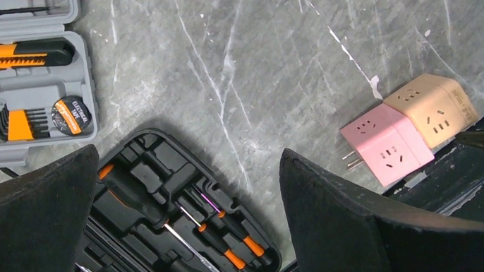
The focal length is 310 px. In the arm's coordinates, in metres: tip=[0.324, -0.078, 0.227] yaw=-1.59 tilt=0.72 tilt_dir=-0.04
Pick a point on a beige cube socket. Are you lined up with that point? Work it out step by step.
Beige cube socket: pixel (431, 100)
Going straight down, the gripper lands at: (192, 100)
Offset right in the picture: about 0.247 m
Offset up in the picture: about 0.010 m
Picture right, in the arm's axes = (cos(yaw), sin(yaw)) = (cos(-1.59), sin(-1.59)) = (-0.019, -1.000)
Picture up, in the arm's axes = (-sin(yaw), cos(yaw)) = (1.000, -0.019)
Move = offset right * picture right + offset up * picture up = 0.247 * (-0.019, -1.000) + 0.010 * (1.000, -0.019) = (0.005, -0.247) m
Target = tip + move = (0.324, -0.078) + (0.005, -0.247) = (0.329, -0.325) m
Distance to move = sqrt(0.005^2 + (-0.247)^2) = 0.247 m
Lined up (within 0.02 m)? 0.247 >= 0.02, so no
